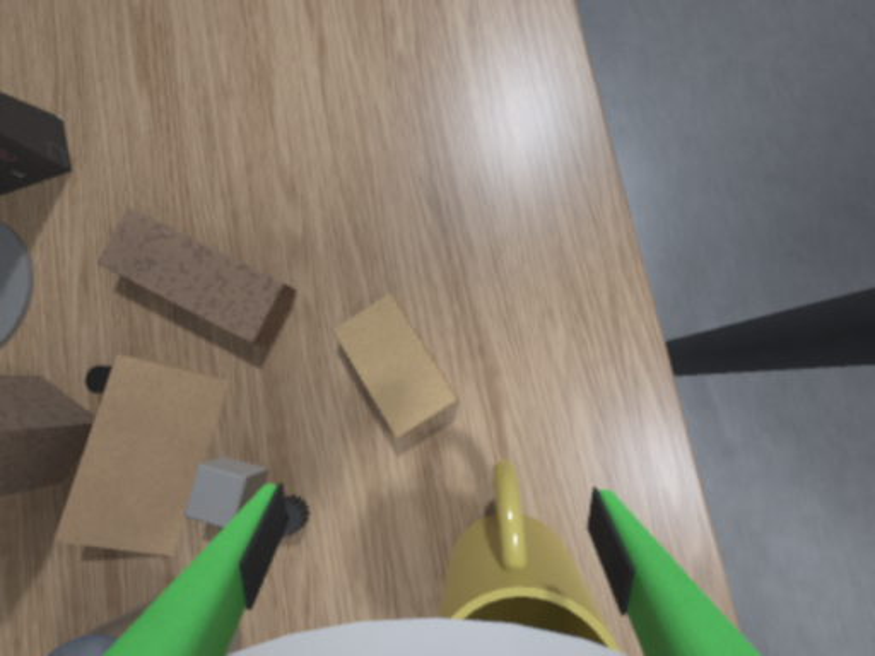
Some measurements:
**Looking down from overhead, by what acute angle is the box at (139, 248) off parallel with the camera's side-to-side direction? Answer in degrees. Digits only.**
26

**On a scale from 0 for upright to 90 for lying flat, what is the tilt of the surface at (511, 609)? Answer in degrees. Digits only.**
90

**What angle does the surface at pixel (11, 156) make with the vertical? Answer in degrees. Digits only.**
0

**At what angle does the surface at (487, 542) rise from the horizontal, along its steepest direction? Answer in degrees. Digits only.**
90

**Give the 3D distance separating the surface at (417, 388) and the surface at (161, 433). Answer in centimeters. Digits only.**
16

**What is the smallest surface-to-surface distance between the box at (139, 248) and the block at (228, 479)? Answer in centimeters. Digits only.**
7

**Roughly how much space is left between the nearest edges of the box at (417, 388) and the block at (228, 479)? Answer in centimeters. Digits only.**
8

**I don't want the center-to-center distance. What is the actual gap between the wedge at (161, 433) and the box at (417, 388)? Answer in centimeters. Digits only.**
8

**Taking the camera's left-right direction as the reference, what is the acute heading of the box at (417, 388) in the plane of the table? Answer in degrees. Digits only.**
58

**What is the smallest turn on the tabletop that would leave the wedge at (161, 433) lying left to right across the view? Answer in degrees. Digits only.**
75

